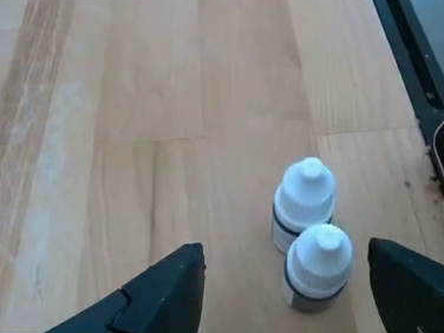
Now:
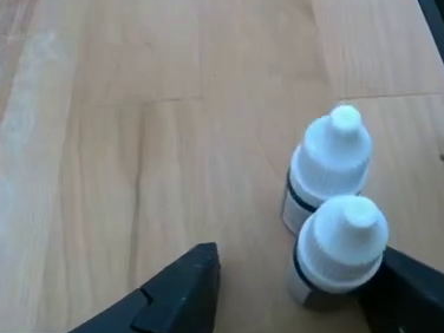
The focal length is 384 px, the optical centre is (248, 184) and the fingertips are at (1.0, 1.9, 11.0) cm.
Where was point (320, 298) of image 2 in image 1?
[305, 302]
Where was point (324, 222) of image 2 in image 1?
[303, 245]
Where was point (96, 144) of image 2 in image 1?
[116, 178]
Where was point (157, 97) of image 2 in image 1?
[167, 137]
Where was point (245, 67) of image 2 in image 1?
[240, 110]
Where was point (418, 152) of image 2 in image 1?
[387, 179]
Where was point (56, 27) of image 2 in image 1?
[79, 77]
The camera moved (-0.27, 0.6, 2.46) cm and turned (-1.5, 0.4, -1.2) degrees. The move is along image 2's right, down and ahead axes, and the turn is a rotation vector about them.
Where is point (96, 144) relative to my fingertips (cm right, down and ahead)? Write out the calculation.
In image 1: (116, 178)
Lens distortion: small
With the camera's turn undone = (116, 178) rotated by (1.5, -0.4, 1.2) degrees = (113, 165)
Parallax in y = 165 − 144 = 21 px
Pixels from centre = 165 − 184 = -19 px
Depth = (focal length × move down − pixels from centre × move ahead) / parallax = (384 × 0.6 − (-19) × 2.46) / 21 = (230.4 − (-46.74)) / 21 = 277.14 / 21 = 13.2 cm
Right of the camera = (x − centre x) × depth / focal length = (96 − 248) × 13.2 / 384 = -5.2 cm
Down from the camera = (y − centre y) × depth / focal length = (144 − 184) × 13.2 / 384 = -1.4 cm
From the fingertips = (right, down, depth) − fingertips = (-5.2, -1.4, 13.2) − (1.0, 1.9, 11.0) = (-6.2, -3.3, 2.2) cm
Between the fingers? no
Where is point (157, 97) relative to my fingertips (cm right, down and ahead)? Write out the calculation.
In image 1: (167, 137)
Lens distortion: small
With the camera's turn undone = (167, 137) rotated by (1.5, -0.4, 1.2) degrees = (165, 125)
Parallax in y = 125 − 97 = 28 px
Pixels from centre = 125 − 184 = -59 px
Depth = (focal length × move down − pixels from centre × move ahead) / parallax = (384 × 0.6 − (-59) × 2.46) / 28 = (230.4 − (-145.14)) / 28 = 375.54 / 28 = 13.4 cm
Right of the camera = (x − centre x) × depth / focal length = (157 − 248) × 13.4 / 384 = -3.2 cm
Down from the camera = (y − centre y) × depth / focal length = (97 − 184) × 13.4 / 384 = -3.0 cm
From the fingertips = (right, down, depth) − fingertips = (-3.2, -3.0, 13.4) − (1.0, 1.9, 11.0) = (-4.2, -4.9, 2.4) cm
Between the fingers? no
